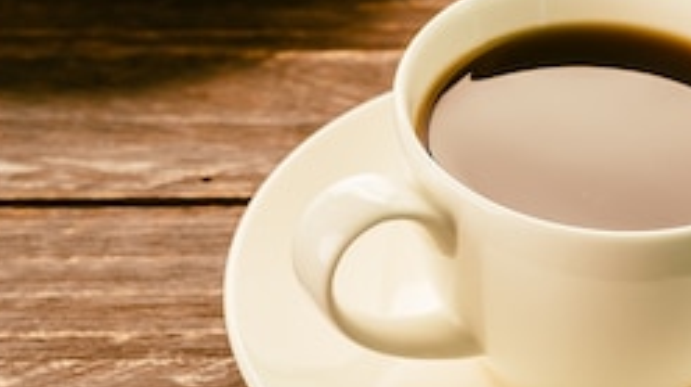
Compute the depth of the cup handle in camera coordinates. In inches, please.
It's roughly 21.4 inches from the lens.
Please tell me whether the white ceramic cup @ <555, 268> or the spot at pixel <4, 218> is farther from the camera.
the spot at pixel <4, 218>
What's the z-distance of the spot at pixel <6, 274> from the camera? In inches, please.
Looks like 24.8 inches.
The spot at pixel <299, 104> — depth? In inches, please.
That's 26.6 inches.
How far away does the spot at pixel <550, 18> sit from the point where this was shot? In inches, please.
About 23.0 inches from the camera.
